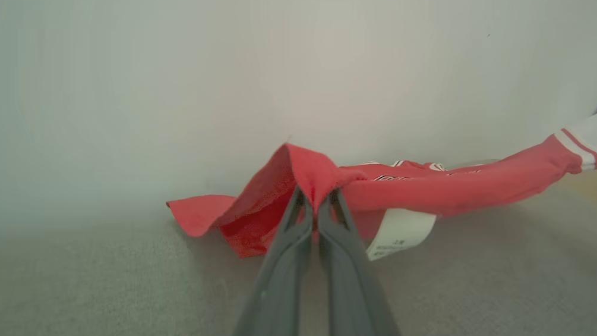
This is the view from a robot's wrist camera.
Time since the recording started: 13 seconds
Query: distance camera the pale wall at pixel (310,42)
(in mm) A rough figure will do. Tell me briefly.
Result: Estimated at 392 mm.
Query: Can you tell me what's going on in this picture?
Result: A grey two-fingered gripper is at a crumpled piece of red fabric with a white tag, on a grey surface in front of a pale backdrop.
Query: depth of the spot at (256,75)
(in mm) A rough figure will do. Tell me briefly.
Result: Somewhere near 383 mm.
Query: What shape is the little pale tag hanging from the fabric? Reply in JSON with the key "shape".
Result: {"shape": "roughly rectangular"}
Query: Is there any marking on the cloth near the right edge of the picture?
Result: Yes, it has a white band with a thin white stripe beside it.
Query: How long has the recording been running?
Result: 13 seconds
